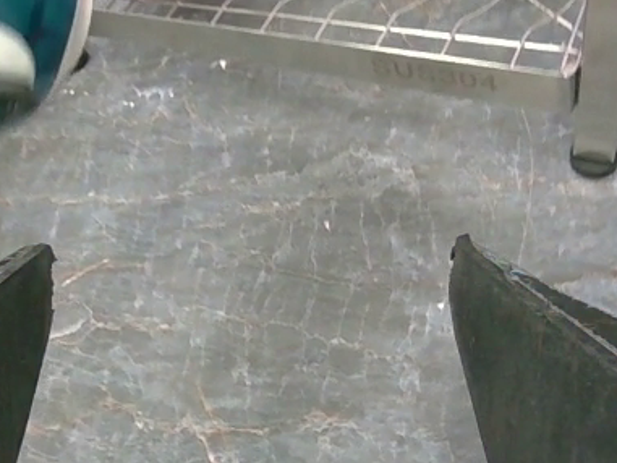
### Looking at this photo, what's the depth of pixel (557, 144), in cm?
roughly 38 cm

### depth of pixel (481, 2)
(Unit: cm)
roughly 45 cm

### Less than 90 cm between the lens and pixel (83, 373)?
yes

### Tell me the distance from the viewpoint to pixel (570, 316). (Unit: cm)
roughly 10 cm

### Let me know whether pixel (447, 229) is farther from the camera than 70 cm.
no

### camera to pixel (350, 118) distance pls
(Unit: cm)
roughly 43 cm

